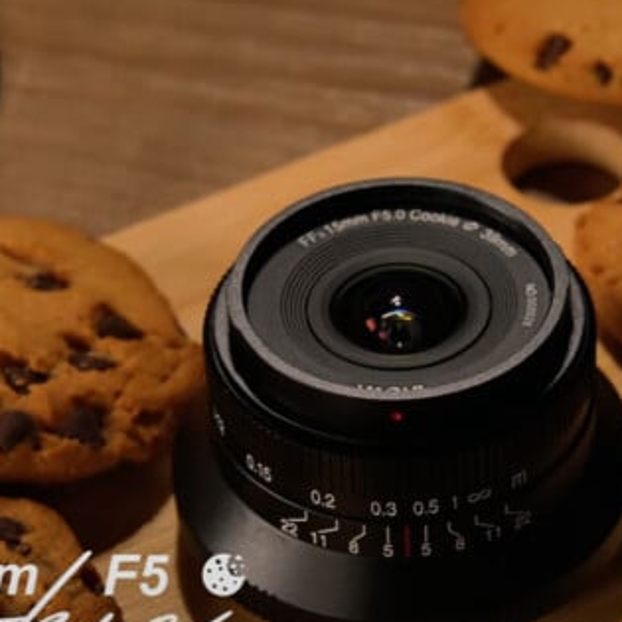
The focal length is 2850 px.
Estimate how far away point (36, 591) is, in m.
0.364
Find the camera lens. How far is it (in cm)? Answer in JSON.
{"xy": [405, 421], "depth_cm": 34.8}
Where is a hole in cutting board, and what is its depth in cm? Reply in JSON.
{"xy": [567, 160], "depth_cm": 46.3}
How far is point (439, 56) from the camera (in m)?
0.493
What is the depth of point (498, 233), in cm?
37.5
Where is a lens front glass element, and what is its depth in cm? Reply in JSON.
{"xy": [397, 309], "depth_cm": 36.6}
